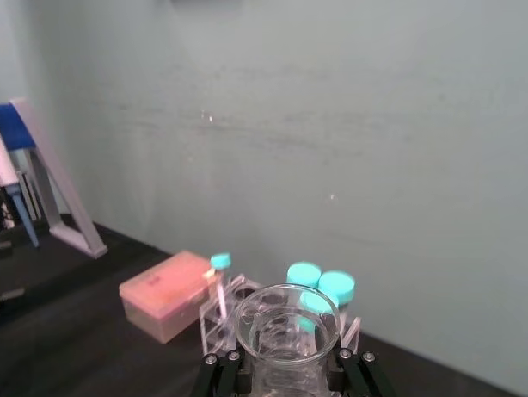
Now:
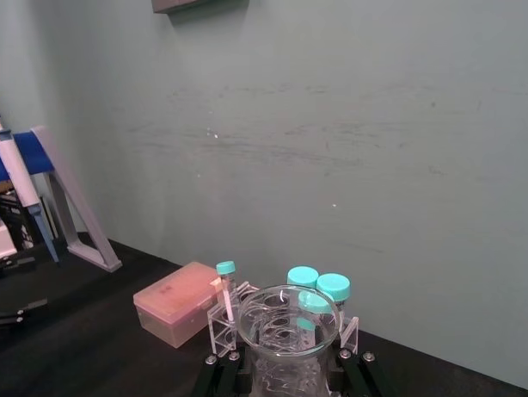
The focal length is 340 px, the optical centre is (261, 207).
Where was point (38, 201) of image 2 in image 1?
[17, 180]
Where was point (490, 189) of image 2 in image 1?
[495, 187]
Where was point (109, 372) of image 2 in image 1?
[91, 368]
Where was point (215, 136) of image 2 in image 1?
[210, 118]
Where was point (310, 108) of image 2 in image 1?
[312, 94]
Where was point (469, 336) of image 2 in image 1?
[460, 334]
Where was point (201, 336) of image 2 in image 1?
[190, 330]
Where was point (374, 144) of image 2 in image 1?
[377, 134]
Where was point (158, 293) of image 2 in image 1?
[146, 284]
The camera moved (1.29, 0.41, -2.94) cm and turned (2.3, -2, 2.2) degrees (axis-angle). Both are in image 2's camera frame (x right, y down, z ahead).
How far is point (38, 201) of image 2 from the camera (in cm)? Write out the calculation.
Same point in image 1: (17, 180)
Lens distortion: small
Corrected for the turn = (17, 180) rotated by (-2.3, 2, -2.2) degrees = (34, 203)
Parallax in x = 34 - 38 = -4 px, too small to triangulate
Depth by eye ~ 52.8 cm
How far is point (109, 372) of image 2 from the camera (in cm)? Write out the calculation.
Same point in image 1: (91, 368)
Lens distortion: small
Corrected for the turn = (91, 368) rotated by (-2.3, 2, -2.2) degrees = (109, 388)
Parallax in y = 388 - 372 = 16 px
Pixels from centre = 388 - 207 = 181 px
Depth = (focal length * move down - pixels from centre * move ahead) / parallax = (340 * 0.41 - 181 * (-2.94)) / 16 = (139.4 - (-532.14)) / 16 = 671.54 / 16 = 42.0 cm
